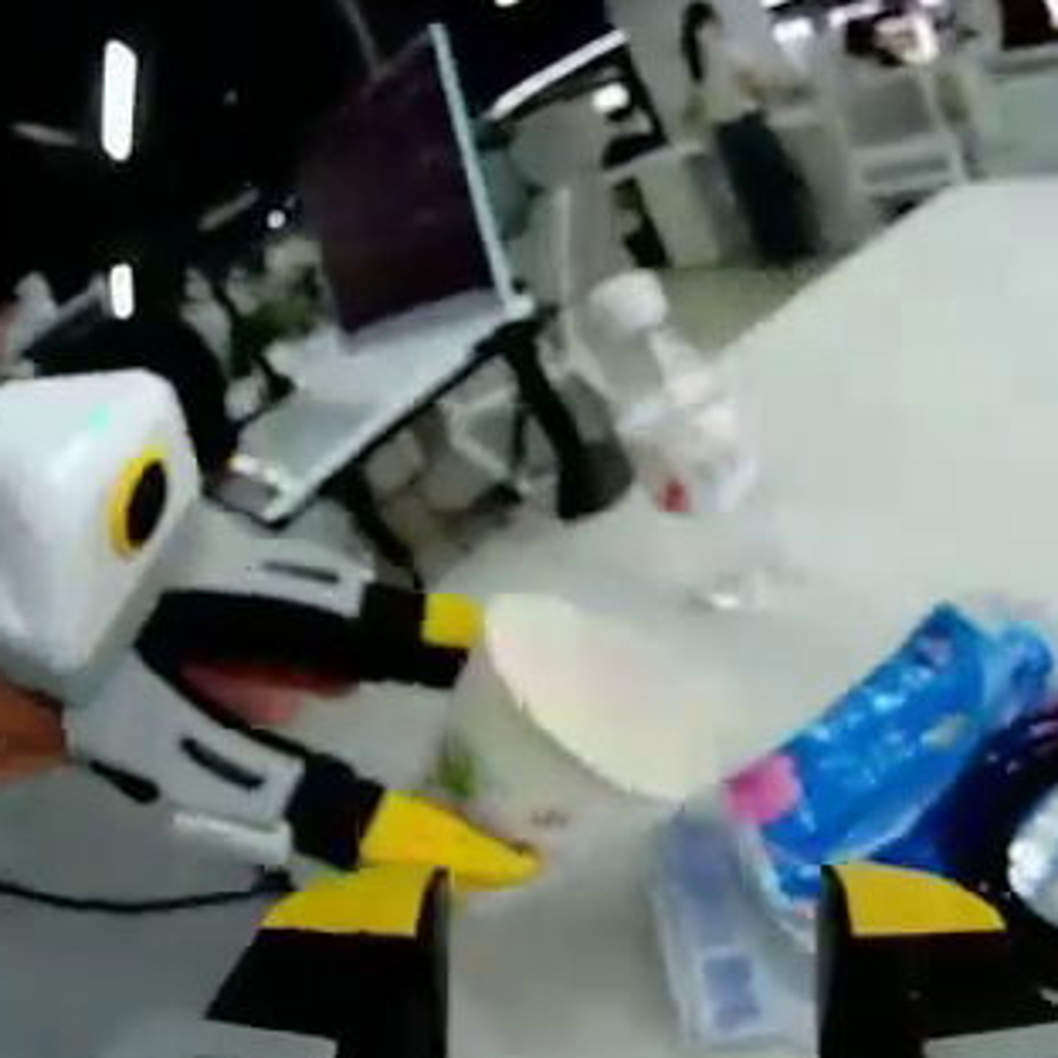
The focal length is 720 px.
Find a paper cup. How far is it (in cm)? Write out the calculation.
Location: (581, 734)
Edge pixels: (452, 696), (696, 790)
Size in pixels = sqrt((696 - 452)^2 + (790 - 696)^2) = 261 px
Actual size: about 6.8 cm
Depth = focal length * actual size / size in pixels = 720 * 6.8 / 261 = 18.8 cm
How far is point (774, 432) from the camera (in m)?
0.52
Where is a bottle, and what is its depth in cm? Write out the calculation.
Location: (679, 422)
Edge pixels: (635, 464), (740, 410)
Size in pixels = sqrt((740 - 635)^2 + (464 - 410)^2) = 118 px
Actual size: about 5.5 cm
Depth = focal length * actual size / size in pixels = 720 * 5.5 / 118 = 33.6 cm
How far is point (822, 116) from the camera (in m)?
2.69
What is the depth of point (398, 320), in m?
0.64
